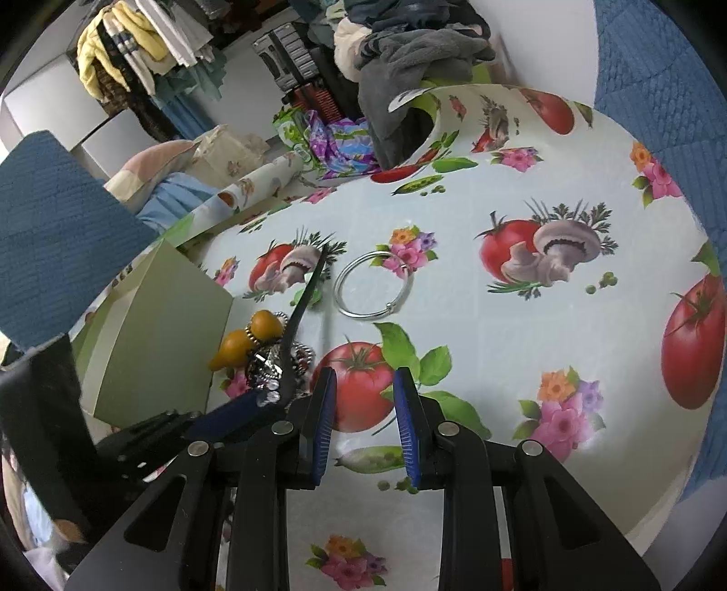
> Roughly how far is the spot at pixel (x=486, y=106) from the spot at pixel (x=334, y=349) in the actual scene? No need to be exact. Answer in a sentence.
The straight-line distance between the spot at pixel (x=486, y=106) and the spot at pixel (x=334, y=349) is 38 cm.
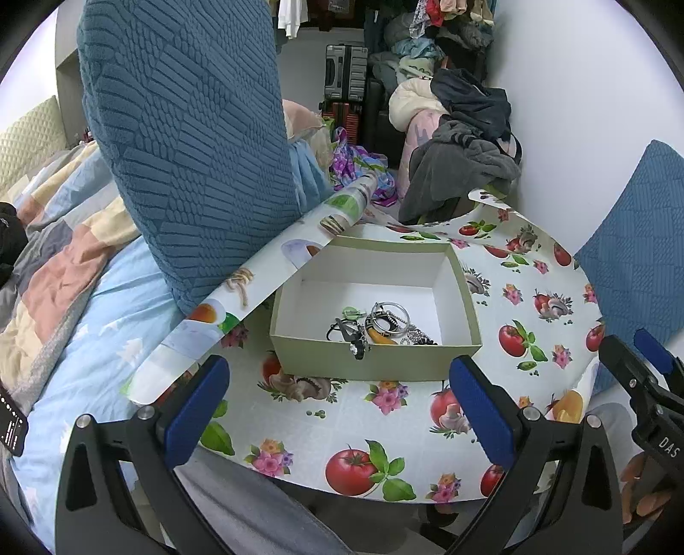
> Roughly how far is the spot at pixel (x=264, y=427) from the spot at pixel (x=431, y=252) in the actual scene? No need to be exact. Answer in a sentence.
The straight-line distance between the spot at pixel (x=264, y=427) and the spot at pixel (x=431, y=252) is 34 cm.
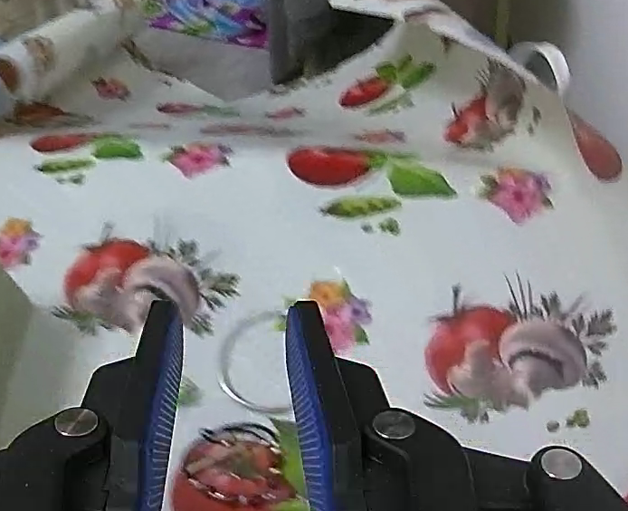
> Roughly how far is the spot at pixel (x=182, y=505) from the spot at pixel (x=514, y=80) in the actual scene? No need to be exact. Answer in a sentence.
The straight-line distance between the spot at pixel (x=182, y=505) and the spot at pixel (x=514, y=80) is 40 cm.
